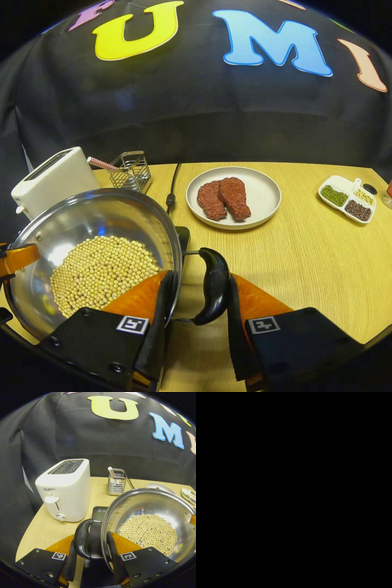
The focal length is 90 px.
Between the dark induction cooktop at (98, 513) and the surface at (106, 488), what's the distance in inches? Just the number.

9.4

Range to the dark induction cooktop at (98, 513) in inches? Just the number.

9.8

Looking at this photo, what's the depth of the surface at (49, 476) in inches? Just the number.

7.6

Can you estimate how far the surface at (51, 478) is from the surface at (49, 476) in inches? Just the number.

0.8

